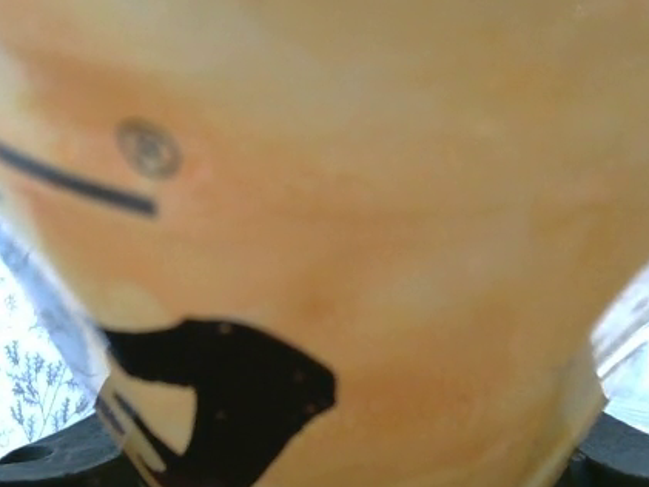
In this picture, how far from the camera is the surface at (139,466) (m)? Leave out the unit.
0.073
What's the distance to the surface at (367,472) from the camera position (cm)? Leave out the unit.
6.0
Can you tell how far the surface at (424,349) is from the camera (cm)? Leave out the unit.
5.5
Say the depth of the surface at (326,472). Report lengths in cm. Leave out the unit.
6.0
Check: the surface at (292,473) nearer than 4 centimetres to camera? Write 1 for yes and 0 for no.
0
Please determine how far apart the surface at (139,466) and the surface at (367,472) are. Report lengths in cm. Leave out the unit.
3.0
